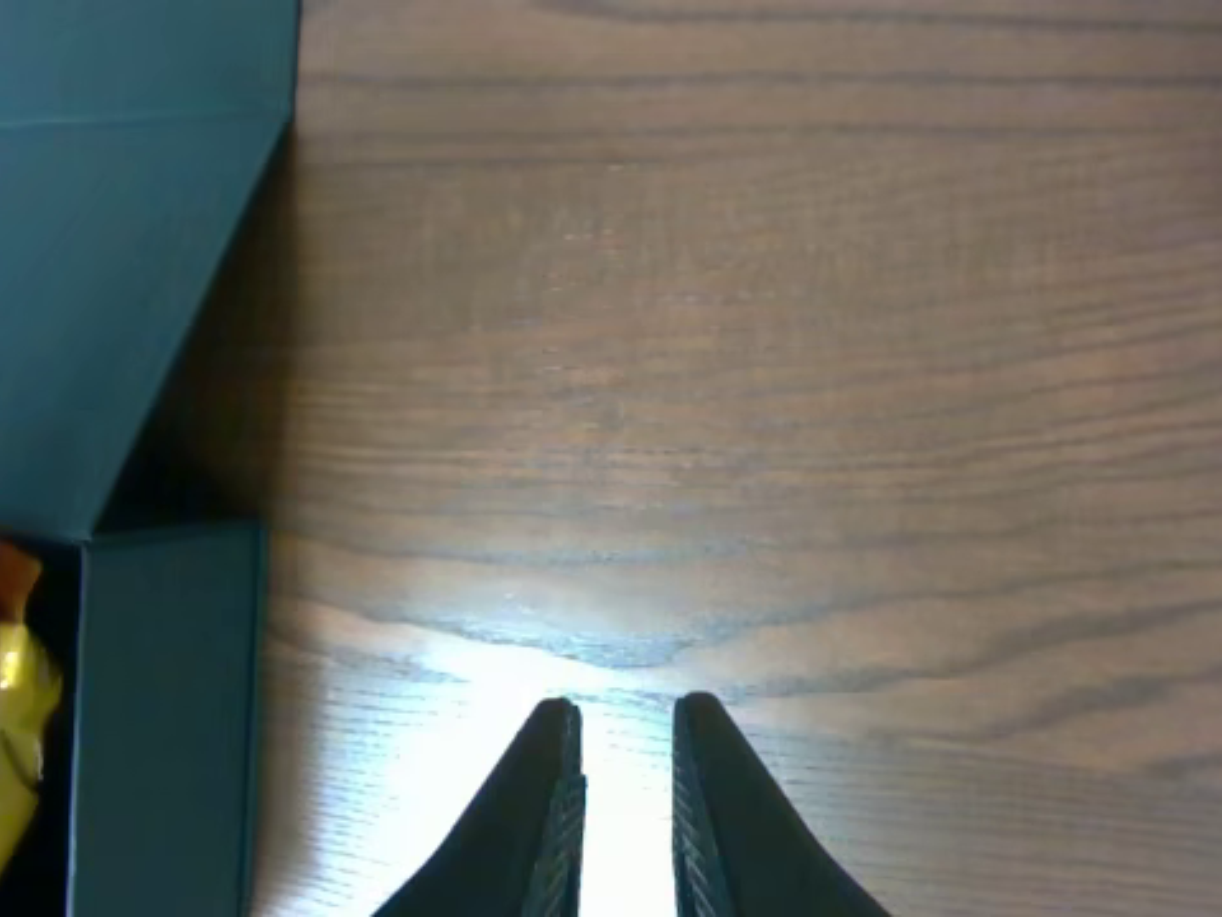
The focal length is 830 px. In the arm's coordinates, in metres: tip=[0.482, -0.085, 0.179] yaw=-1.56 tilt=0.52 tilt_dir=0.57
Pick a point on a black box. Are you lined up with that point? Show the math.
Black box: pixel (3, 319)
Going straight down, the gripper lands at: (784, 564)
Error right in the image ~ -0.291 m
Error up in the image ~ 0.088 m
Image right, in the arm's axes = (cos(yaw), sin(yaw)) = (cos(-1.56), sin(-1.56)) = (0.011, -1.000)
Image up, in the arm's axes = (-sin(yaw), cos(yaw)) = (1.000, 0.011)
Move = error right * image right + error up * image up = -0.291 * (0.011, -1.000) + 0.088 * (1.000, 0.011) = (0.085, 0.292) m
New position = tip + move = (0.482, -0.085) + (0.085, 0.292) = (0.567, 0.207) m
Length of the move = sqrt(0.085**2 + 0.292**2) = 0.304 m
Lined up (within 0.02 m)? 0.304 >= 0.02, so no
